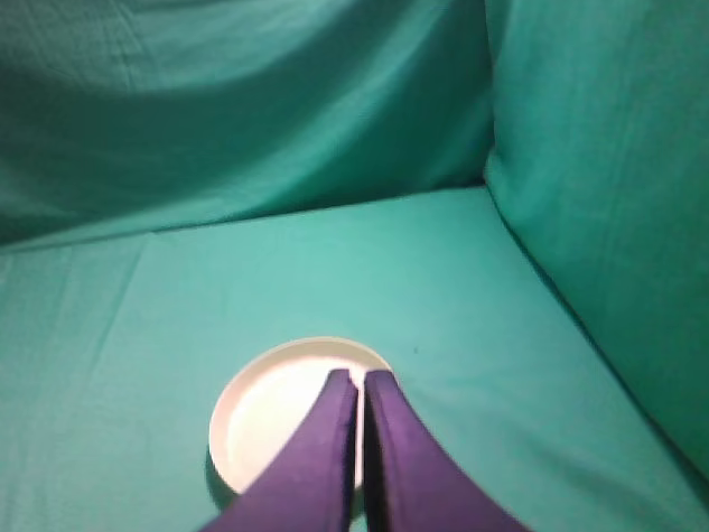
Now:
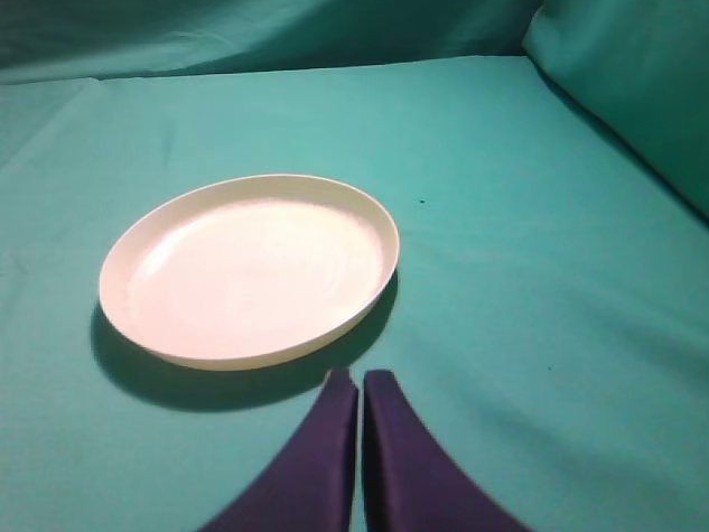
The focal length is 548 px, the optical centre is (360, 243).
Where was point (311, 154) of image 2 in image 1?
[332, 303]
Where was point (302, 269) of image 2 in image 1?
hidden
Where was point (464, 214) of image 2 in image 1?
[446, 354]
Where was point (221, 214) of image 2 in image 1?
[276, 368]
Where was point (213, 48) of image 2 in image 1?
[242, 200]
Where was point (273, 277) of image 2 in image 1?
hidden
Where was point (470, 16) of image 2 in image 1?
[440, 159]
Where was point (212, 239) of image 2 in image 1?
[273, 390]
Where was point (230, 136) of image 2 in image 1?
[269, 289]
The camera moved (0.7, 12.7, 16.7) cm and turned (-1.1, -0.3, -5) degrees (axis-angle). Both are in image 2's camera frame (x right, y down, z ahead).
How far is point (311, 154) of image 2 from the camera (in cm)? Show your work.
Same point in image 1: (332, 303)
Lens distortion: small
Corrected for the turn = (332, 303) rotated by (1.1, 0.3, 5) degrees = (330, 290)
Disparity in y = 290 − 154 = 136 px
Pixels from centre = 290 − 243 = 47 px
Depth = (focal length × move down − pixels from centre × move ahead) ÷ disparity = (548 × 12.7 − 47 × 16.7) ÷ 136 = (6959.6 − 784.9) ÷ 136 = 6174.7 ÷ 136 = 45.4 cm
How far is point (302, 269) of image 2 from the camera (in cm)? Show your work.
Same point in image 1: hidden, so can't triangulate
Depth ≈ 34.8 cm
